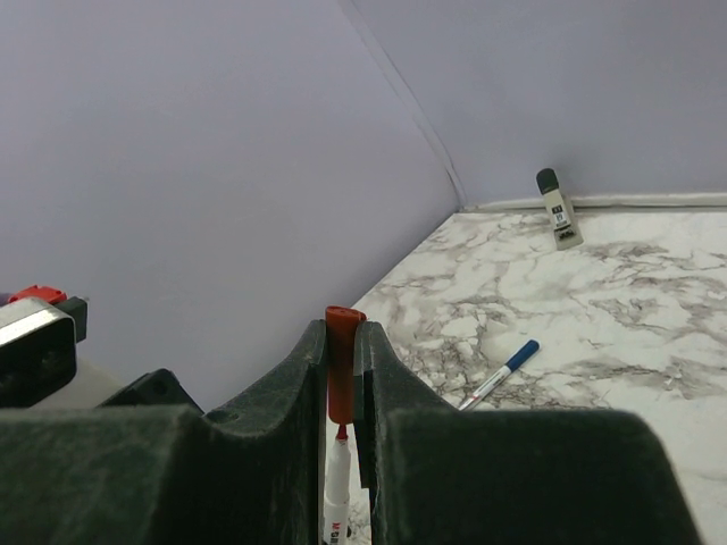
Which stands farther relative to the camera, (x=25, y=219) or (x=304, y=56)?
(x=304, y=56)

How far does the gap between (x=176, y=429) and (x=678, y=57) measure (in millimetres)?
593

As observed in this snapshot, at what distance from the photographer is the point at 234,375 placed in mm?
747

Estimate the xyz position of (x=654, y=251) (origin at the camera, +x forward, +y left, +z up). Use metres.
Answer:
(0.493, -0.322, 0.026)

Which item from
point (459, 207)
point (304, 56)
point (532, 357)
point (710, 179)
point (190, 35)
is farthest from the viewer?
point (459, 207)

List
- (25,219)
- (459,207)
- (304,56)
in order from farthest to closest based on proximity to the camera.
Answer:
(459,207) → (304,56) → (25,219)

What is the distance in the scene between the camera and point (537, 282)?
0.57 meters

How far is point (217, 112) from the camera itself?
0.68 meters

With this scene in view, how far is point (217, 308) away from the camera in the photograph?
2.362 feet

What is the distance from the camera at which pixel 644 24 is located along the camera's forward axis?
462 millimetres

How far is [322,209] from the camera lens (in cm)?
78.2

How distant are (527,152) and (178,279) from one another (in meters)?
0.58

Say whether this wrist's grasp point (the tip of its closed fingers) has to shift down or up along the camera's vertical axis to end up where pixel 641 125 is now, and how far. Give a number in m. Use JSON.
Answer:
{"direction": "up", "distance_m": 0.199}

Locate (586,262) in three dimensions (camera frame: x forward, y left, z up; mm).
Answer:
(544, -270, 14)

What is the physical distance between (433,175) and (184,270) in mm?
492

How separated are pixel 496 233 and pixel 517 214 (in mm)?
53

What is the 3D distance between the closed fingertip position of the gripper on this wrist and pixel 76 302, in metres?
0.15

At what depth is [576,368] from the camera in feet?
1.40

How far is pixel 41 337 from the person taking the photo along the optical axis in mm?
189

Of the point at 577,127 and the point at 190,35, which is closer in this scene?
the point at 577,127

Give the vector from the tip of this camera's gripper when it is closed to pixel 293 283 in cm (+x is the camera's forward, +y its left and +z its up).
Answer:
(62.6, 11.8, 0.3)

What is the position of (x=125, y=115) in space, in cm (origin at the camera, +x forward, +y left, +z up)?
(62.6, 33.9, 22.5)

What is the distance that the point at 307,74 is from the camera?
0.74m

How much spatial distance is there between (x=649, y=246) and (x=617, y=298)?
0.09 m

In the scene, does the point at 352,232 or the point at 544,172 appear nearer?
the point at 544,172

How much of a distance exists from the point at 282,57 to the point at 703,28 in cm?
55.7

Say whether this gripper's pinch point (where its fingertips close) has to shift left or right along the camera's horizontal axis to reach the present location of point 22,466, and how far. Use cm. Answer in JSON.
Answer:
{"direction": "left", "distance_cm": 1.8}
